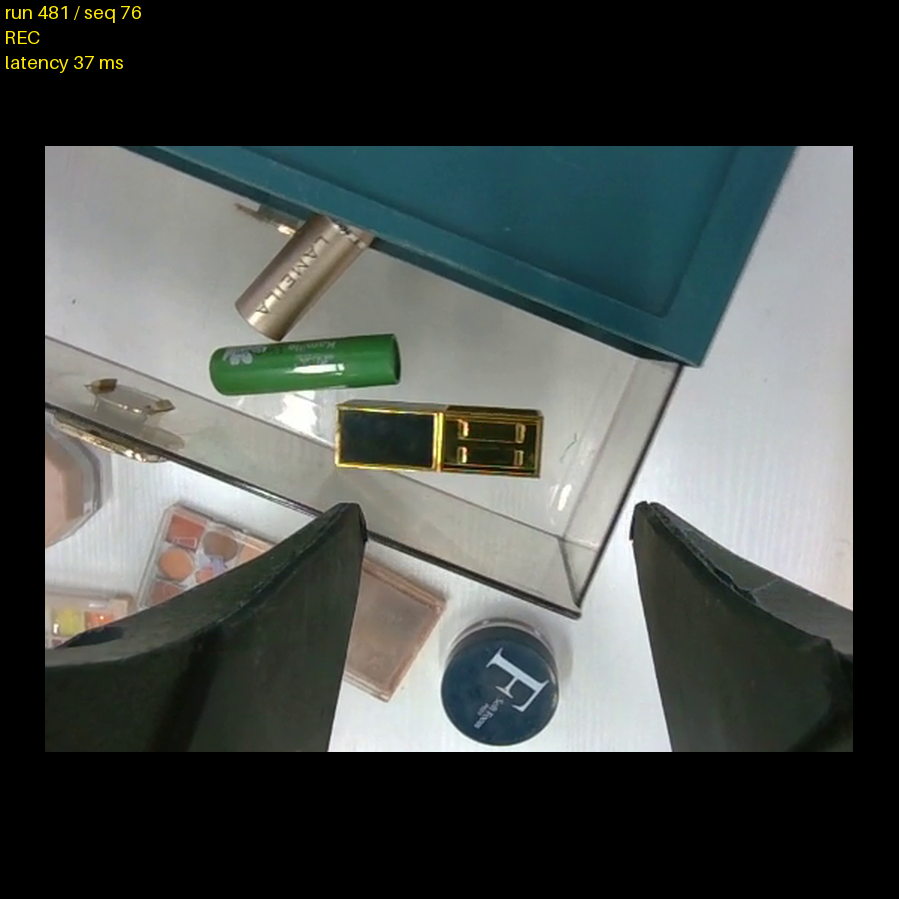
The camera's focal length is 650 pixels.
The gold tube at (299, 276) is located 0.129 m from the end effector's fingertips.
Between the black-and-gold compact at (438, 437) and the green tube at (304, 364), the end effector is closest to the black-and-gold compact.
